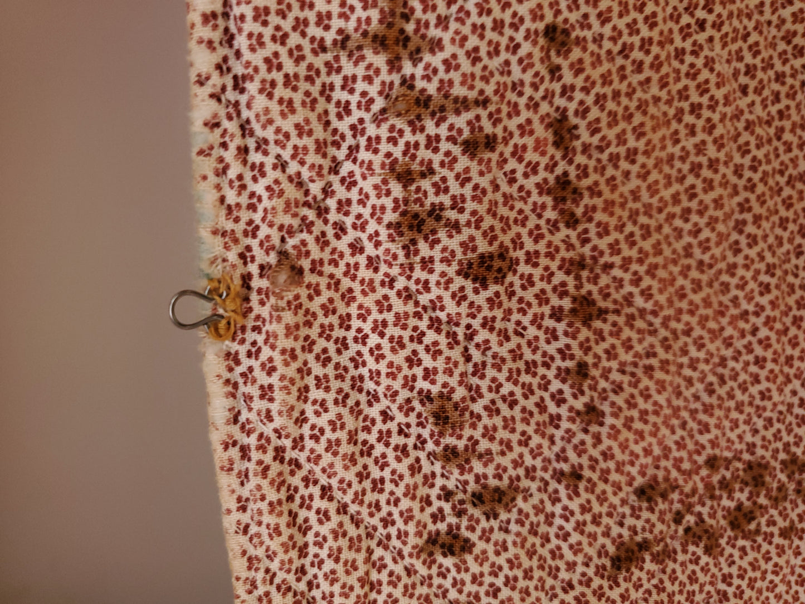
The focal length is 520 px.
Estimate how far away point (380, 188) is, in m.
0.100
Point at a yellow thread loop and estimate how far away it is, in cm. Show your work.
Location: (226, 306)
Edges: (224, 274), (225, 339)
Size in the image = √((225 − 224)² + (339 − 274)²) = 65 px
True size ≈ 1.2 cm
Depth = focal length × true size ÷ size in the image = 520 × 1.2 ÷ 65 = 9.6 cm
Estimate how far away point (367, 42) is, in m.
0.096
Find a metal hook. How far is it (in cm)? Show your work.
Location: (198, 322)
Edges: (169, 308), (224, 317)
Size in the image = √((224 − 169)² + (317 − 308)²) = 56 px
True size ≈ 1.0 cm
Depth = focal length × true size ÷ size in the image = 520 × 1.0 ÷ 56 = 9.3 cm
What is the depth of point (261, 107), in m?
0.094
